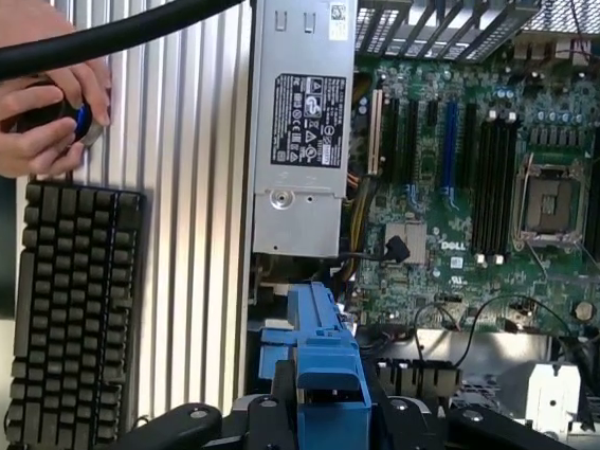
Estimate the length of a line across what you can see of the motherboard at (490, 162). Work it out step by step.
Real size: about 29.1 cm
Edge pixels: (487, 328), (493, 59)
Size in the image = sqrt((493 - 487)^2 + (328 - 59)^2) = 269 px
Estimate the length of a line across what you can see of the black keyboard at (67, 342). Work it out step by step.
Real size: about 12.2 cm
Edge pixels: (15, 338), (128, 348)
Size in the image = sqrt((128 - 15)^2 + (348 - 338)^2) = 113 px
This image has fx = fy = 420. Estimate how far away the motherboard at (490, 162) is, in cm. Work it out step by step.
Depth = focal length * real size / size in the image = 420 * 29.1 / 269 = 45.4 cm
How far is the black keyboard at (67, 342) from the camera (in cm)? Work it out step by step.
Depth = focal length * real size / size in the image = 420 * 12.2 / 113 = 45.3 cm
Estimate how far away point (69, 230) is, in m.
0.440
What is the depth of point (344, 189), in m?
0.302
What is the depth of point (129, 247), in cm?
44.7
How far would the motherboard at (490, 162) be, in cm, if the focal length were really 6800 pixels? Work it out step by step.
Depth = focal length * real size / size in the image = 6800 * 29.1 / 269 = 735.6 cm
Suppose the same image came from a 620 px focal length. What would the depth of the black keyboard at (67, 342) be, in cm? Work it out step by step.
Depth = focal length * real size / size in the image = 620 * 12.2 / 113 = 66.9 cm
